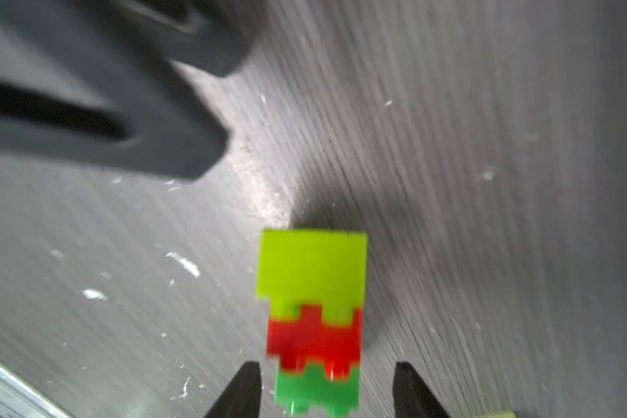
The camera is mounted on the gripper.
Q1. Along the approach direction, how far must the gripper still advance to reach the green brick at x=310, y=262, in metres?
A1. around 0.007 m

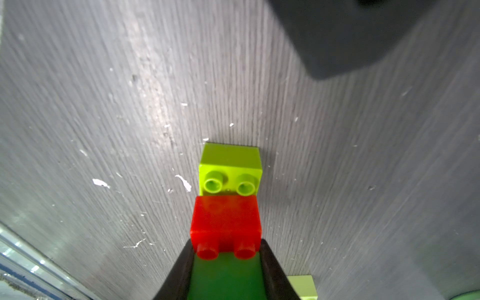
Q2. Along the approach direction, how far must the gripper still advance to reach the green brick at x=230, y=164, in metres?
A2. around 0.010 m

